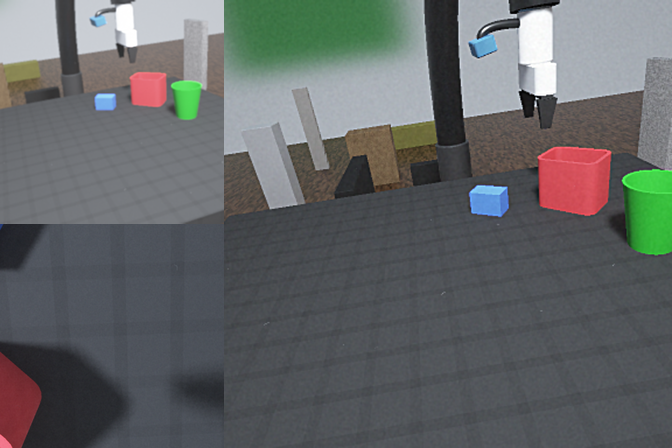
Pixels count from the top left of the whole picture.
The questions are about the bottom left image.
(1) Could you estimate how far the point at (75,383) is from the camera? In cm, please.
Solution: Roughly 24.7 centimeters.
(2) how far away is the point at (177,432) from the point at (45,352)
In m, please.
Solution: Around 0.123 meters, point to point.
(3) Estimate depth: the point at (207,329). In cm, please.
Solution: Close to 24.1 centimeters.
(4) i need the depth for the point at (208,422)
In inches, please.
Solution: Around 10.2 inches.
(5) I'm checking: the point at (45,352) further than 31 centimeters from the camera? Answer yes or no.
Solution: No
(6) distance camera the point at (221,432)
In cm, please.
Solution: Depth: 26.1 centimeters.
